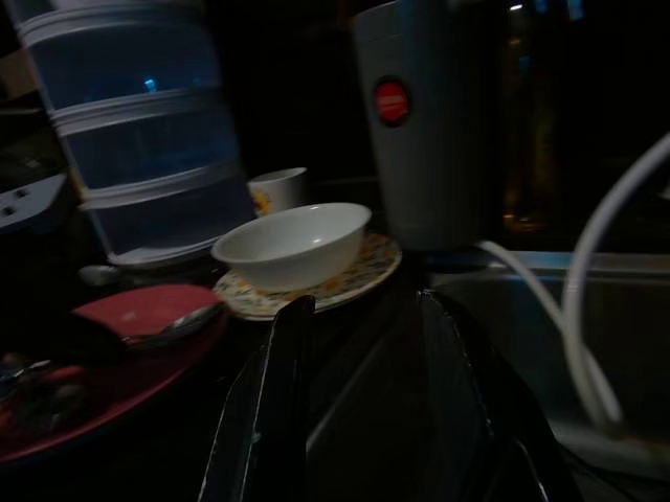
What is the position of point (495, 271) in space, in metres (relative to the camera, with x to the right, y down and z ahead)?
(0.173, 0.034, 0.445)

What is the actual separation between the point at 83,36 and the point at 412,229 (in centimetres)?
44.4

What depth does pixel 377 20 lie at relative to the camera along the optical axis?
382 mm

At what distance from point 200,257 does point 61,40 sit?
0.30 m

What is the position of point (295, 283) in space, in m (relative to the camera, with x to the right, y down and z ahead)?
(-0.036, 0.040, 0.385)

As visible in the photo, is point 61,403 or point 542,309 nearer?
point 61,403

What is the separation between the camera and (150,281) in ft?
1.75

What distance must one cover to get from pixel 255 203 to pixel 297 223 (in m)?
0.13

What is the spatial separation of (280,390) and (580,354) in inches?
10.90

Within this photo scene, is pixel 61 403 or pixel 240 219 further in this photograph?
pixel 240 219

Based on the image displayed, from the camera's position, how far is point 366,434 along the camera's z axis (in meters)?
0.33

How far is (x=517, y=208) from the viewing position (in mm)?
455

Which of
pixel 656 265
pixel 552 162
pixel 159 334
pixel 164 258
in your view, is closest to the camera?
pixel 159 334

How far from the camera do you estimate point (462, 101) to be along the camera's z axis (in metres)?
0.40

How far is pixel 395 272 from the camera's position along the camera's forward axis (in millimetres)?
444

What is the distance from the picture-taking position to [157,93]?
51.7cm

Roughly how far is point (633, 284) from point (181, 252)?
527 mm

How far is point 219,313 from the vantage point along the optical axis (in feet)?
1.13

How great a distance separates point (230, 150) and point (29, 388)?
1.339ft

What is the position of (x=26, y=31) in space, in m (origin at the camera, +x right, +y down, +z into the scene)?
(-0.353, -0.238, 0.477)

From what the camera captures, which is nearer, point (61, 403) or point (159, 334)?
point (61, 403)

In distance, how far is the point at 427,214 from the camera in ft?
1.43

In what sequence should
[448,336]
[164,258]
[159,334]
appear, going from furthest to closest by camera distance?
[164,258], [159,334], [448,336]
